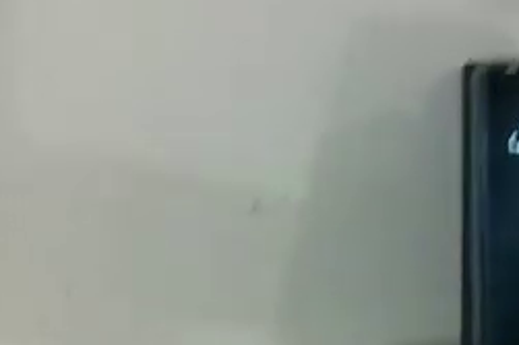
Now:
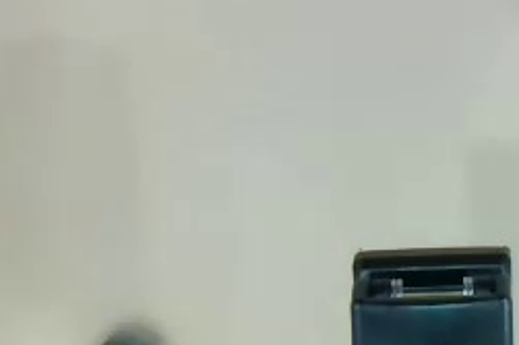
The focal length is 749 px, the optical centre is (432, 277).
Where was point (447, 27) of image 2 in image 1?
out of view
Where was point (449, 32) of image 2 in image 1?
out of view
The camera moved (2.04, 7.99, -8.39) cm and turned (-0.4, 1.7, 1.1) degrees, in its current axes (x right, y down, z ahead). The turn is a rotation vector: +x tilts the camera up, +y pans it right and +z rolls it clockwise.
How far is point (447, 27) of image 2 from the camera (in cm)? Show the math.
Match in image 1: out of view, so can't triangulate
Estimated depth ~ 26.4 cm
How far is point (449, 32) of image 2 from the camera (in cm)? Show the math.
Match in image 1: out of view, so can't triangulate
Estimated depth ~ 26.4 cm
